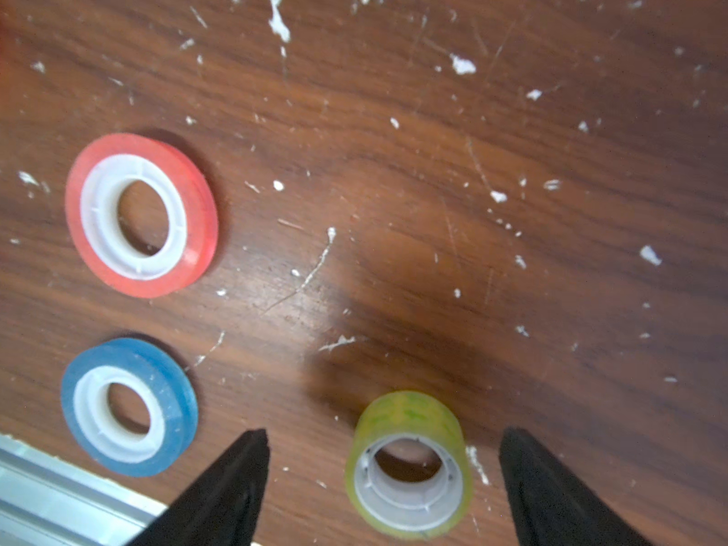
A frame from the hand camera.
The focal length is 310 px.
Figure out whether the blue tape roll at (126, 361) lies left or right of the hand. left
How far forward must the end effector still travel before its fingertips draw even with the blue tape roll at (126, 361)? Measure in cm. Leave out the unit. 3.1
